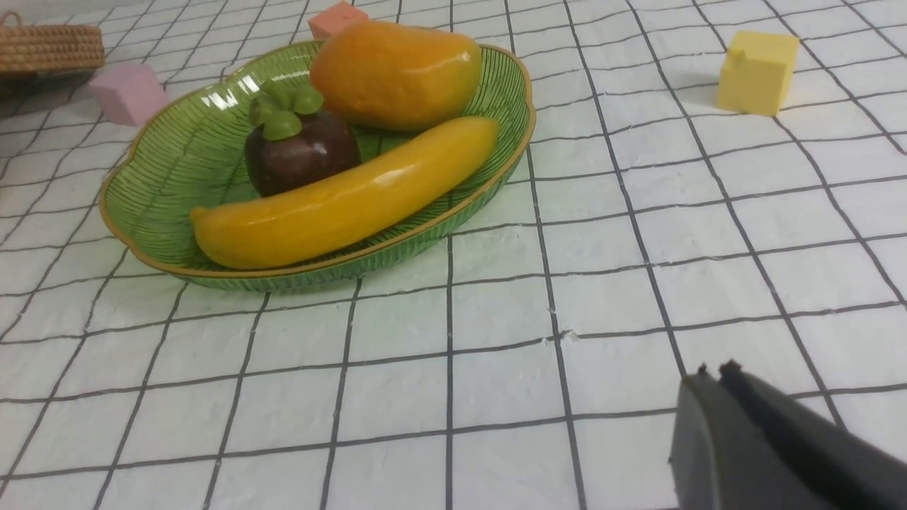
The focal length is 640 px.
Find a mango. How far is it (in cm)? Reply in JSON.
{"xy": [395, 73], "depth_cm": 37.4}
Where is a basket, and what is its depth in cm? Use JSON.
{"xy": [42, 48], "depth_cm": 48.0}
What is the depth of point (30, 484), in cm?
27.1
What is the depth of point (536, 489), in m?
0.233
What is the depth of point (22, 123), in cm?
53.5
